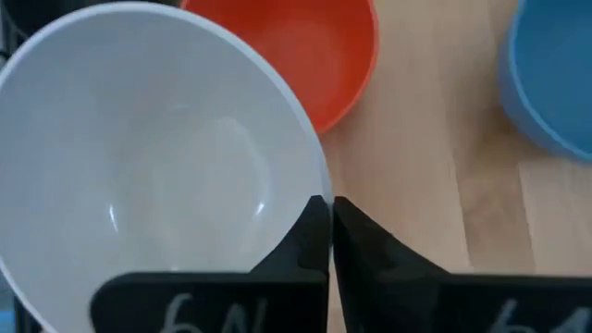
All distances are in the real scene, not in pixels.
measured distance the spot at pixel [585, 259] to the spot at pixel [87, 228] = 33.9 cm
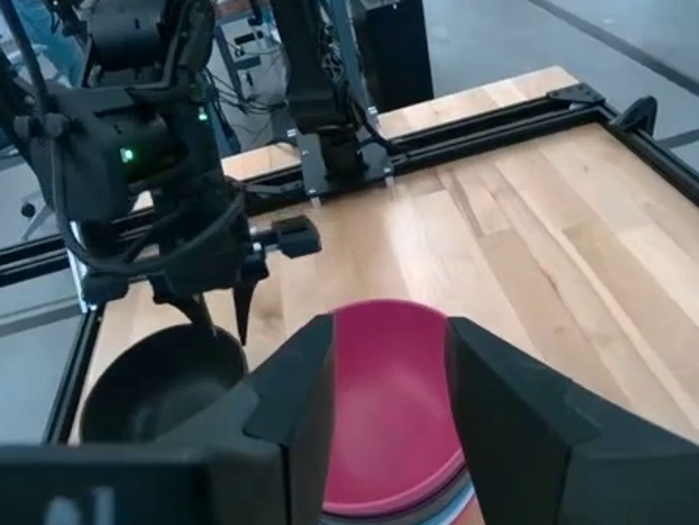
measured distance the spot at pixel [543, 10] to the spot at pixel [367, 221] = 341.7 cm
